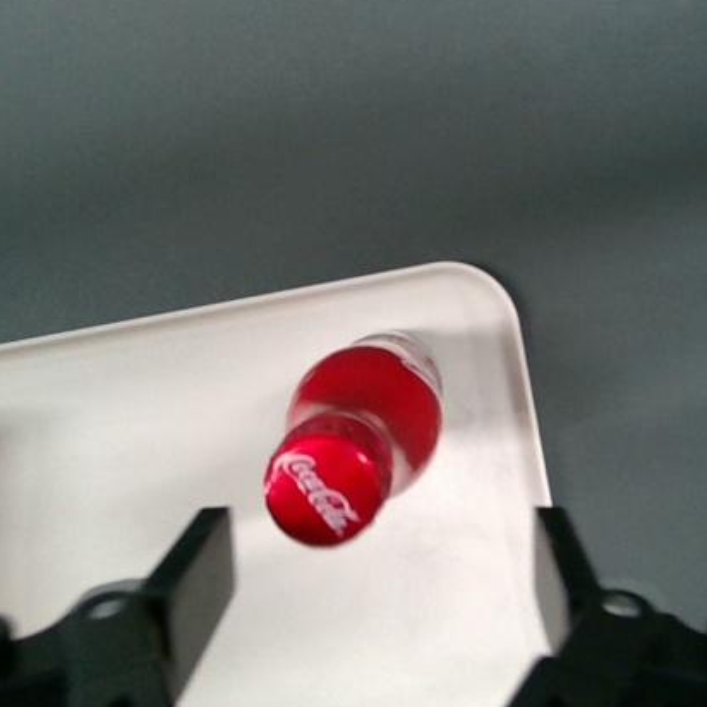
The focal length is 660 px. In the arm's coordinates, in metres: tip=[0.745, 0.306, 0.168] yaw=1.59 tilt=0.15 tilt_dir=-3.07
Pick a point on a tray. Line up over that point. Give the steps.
Tray: pixel (119, 409)
Spot straight below the gripper: (375, 527)
Error right in the image ≈ -0.142 m
Error up in the image ≈ 0.006 m
Image right, in the arm's axes = (cos(yaw), sin(yaw)) = (cos(1.59), sin(1.59)) = (-0.019, 1.000)
Image up, in the arm's axes = (-sin(yaw), cos(yaw)) = (-1.000, -0.019)
Move = error right × image right + error up × image up = -0.142 × (-0.019, 1.000) + 0.006 × (-1.000, -0.019) = (-0.003, -0.142) m
Goal = tip + move = (0.745, 0.306) + (-0.003, -0.142) = (0.742, 0.164) m
Length of the move = √((-0.003)² + (-0.142)²) = 0.142 m
Lined up before moving (within 0.02 m)? 0.142 ≥ 0.02, so no
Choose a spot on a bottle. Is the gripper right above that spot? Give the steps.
Bottle: pixel (349, 445)
Spot straight below the gripper: (375, 527)
Error right in the image ≈ -0.006 m
Error up in the image ≈ 0.019 m
Image right, in the arm's axes = (cos(yaw), sin(yaw)) = (cos(1.59), sin(1.59)) = (-0.019, 1.000)
Image up, in the arm's axes = (-sin(yaw), cos(yaw)) = (-1.000, -0.019)
Move = error right × image right + error up × image up = -0.006 × (-0.019, 1.000) + 0.019 × (-1.000, -0.019) = (-0.019, -0.006) m
Goal = tip + move = (0.745, 0.306) + (-0.019, -0.006) = (0.726, 0.300) m
Length of the move = √((-0.019)² + (-0.006)²) = 0.01992 m
Lined up (within 0.02 m)? 0.01992 < 0.02, so yes
